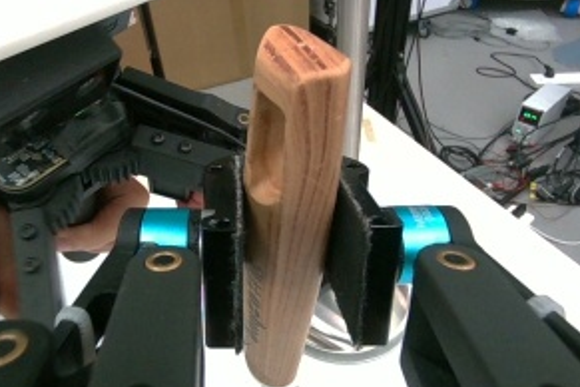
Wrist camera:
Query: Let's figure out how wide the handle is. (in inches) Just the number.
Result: 0.7
